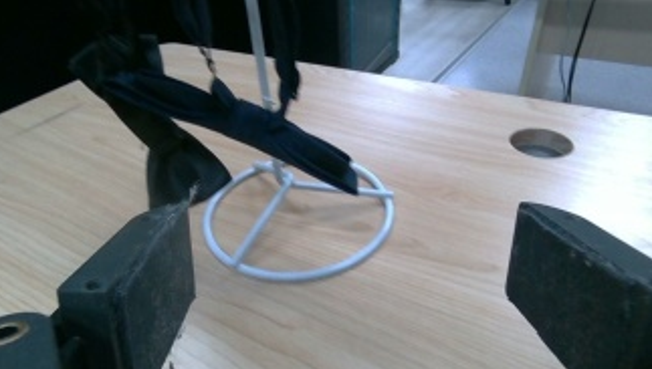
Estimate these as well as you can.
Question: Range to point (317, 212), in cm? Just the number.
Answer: 31.9

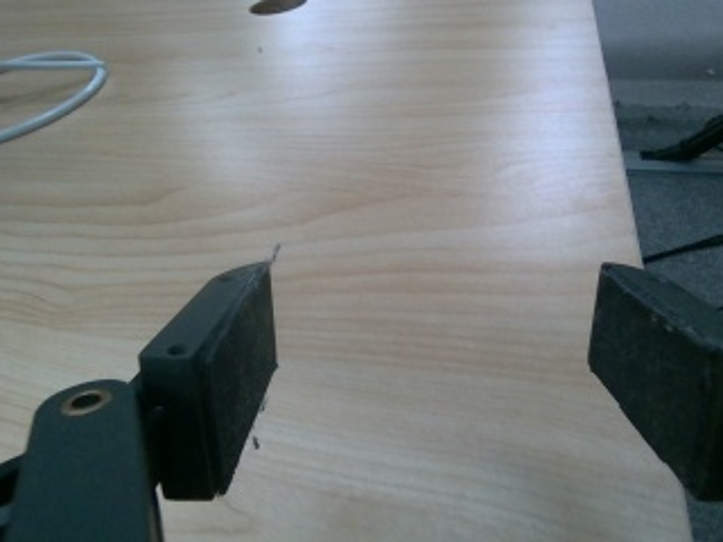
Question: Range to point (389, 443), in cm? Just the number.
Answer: 13.6

